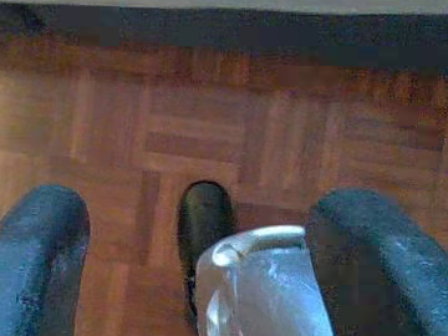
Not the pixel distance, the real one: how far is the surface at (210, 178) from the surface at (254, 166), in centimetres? 6.0
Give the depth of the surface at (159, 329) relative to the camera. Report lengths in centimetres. 67.0
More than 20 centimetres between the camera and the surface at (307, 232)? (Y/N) N
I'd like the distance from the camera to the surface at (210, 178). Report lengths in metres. 0.674
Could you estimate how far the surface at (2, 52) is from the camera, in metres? 0.643
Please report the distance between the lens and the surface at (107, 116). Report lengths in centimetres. 65.8
